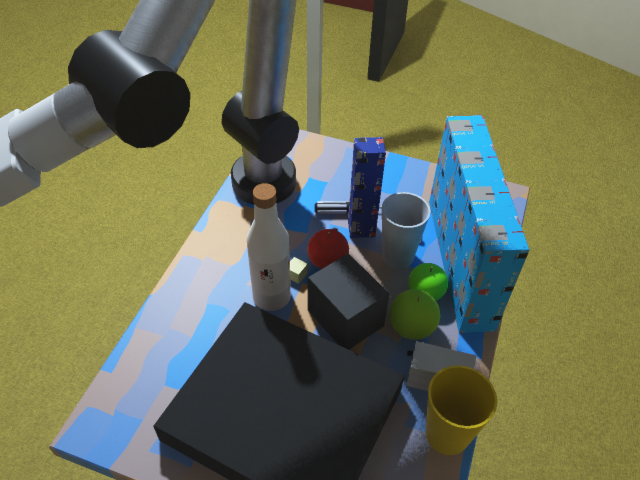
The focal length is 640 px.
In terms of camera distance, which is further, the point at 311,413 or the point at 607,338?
the point at 607,338

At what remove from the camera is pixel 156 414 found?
878 millimetres

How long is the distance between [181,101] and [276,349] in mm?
379

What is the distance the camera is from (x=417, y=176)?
1.19 metres

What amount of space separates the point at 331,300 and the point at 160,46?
41.4 cm

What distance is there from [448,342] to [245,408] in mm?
322

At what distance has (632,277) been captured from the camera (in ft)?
7.21

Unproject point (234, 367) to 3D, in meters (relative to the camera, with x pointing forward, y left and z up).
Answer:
(0.873, 0.116, -0.174)

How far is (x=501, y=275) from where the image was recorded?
0.86 metres

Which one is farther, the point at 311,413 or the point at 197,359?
the point at 197,359

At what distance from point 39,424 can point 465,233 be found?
4.774 feet

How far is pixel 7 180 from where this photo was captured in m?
0.67

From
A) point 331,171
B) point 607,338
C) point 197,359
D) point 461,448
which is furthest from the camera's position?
point 607,338

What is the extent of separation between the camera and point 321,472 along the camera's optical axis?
782 millimetres

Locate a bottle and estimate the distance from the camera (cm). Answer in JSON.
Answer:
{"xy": [268, 252], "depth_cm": 88.5}

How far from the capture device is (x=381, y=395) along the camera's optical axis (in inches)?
33.46

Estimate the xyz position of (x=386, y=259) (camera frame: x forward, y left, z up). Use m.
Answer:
(1.043, -0.108, -0.032)

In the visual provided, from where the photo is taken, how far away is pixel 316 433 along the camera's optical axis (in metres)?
0.81
